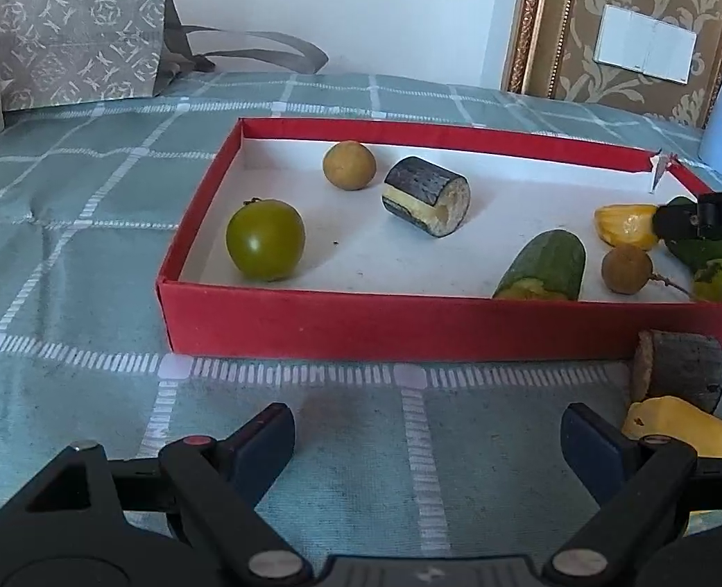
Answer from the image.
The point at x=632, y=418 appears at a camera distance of 0.156 m.
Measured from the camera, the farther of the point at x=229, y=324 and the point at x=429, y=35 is the point at x=429, y=35.
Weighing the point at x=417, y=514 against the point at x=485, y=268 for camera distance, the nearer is the point at x=417, y=514.
